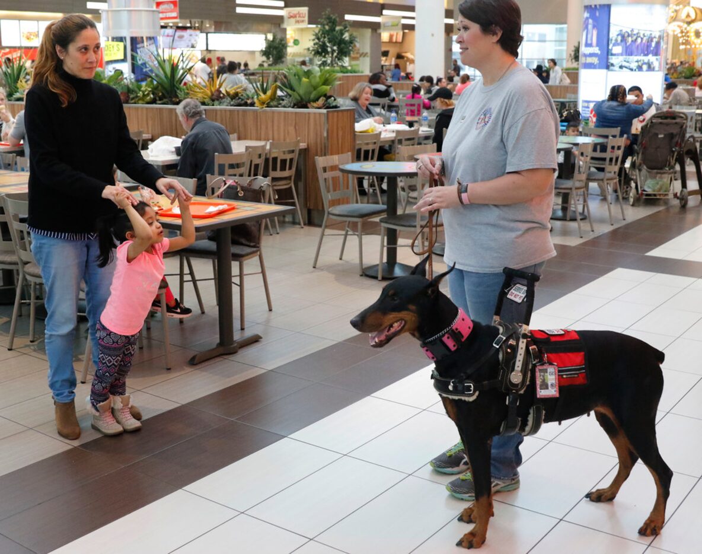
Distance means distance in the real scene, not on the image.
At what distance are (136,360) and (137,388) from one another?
1.34 feet

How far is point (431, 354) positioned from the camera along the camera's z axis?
235 centimetres

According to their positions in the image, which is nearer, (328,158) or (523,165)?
(523,165)

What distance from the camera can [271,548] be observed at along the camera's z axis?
2.52 meters

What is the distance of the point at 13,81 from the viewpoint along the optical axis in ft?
34.8

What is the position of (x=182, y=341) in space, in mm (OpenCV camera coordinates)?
(-974, 376, 4609)

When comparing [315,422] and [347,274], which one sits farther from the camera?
[347,274]

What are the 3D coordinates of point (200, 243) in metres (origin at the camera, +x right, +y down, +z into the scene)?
(-0.90, -0.20, 4.77)

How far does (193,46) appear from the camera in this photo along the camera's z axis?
2109cm

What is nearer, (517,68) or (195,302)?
(517,68)

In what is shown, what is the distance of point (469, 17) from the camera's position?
238cm

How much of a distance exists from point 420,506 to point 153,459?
110 centimetres

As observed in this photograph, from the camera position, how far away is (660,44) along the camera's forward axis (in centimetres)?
1253

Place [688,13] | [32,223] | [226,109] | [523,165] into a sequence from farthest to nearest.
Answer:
[688,13] → [226,109] → [32,223] → [523,165]

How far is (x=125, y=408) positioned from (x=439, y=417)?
4.51 feet

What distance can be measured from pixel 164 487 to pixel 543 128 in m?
1.85

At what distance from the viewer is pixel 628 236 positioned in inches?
297

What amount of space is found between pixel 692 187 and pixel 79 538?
981cm

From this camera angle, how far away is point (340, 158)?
6.44 m

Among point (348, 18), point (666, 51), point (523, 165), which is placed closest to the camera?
point (523, 165)

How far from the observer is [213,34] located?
24688 mm

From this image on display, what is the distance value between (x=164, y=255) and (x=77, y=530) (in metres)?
2.39

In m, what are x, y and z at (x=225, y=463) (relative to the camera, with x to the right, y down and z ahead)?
(-0.49, 0.73, 3.13)
